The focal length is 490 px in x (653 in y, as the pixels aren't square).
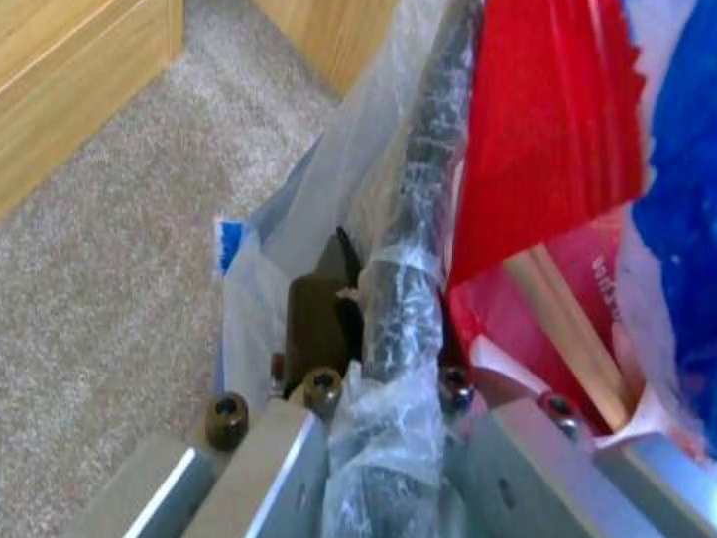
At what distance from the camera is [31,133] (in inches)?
12.63

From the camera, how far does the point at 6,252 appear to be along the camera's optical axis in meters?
0.336

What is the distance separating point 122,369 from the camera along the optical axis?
342mm

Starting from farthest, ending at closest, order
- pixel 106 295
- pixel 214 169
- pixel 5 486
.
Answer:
pixel 214 169, pixel 106 295, pixel 5 486

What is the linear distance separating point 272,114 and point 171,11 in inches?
4.35

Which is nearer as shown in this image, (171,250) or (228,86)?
(171,250)

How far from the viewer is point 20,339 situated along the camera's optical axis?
0.323 meters

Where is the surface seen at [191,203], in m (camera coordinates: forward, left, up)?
(0.399, 0.143, 0.041)

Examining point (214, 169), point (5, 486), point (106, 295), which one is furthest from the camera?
point (214, 169)

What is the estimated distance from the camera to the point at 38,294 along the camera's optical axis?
336mm

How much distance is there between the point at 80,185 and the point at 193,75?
128mm

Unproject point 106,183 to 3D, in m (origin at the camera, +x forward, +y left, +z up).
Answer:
(0.377, 0.208, 0.052)

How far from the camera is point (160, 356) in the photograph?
1.164 feet

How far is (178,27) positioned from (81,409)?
0.831 ft

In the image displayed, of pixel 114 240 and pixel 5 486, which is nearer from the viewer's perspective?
pixel 5 486

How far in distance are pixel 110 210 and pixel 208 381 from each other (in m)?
0.133

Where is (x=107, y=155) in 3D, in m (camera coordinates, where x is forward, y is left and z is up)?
(0.385, 0.211, 0.072)

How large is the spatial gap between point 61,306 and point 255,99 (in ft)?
0.717

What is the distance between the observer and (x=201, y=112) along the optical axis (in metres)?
0.427

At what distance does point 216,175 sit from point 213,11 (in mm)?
140

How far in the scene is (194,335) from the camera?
0.369 meters

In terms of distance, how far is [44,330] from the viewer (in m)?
0.330

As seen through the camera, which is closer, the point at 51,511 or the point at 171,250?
the point at 51,511
